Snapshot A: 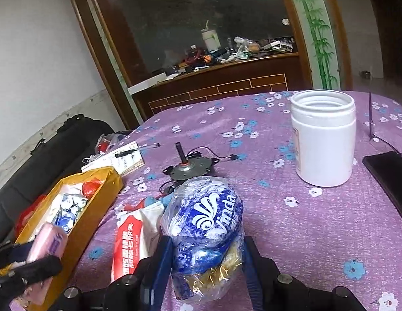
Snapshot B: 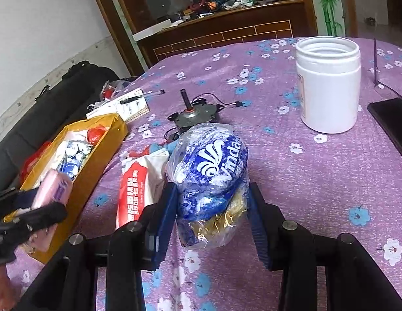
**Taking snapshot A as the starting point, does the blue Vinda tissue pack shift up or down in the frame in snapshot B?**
up

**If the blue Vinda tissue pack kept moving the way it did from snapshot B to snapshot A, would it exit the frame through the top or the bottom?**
the bottom

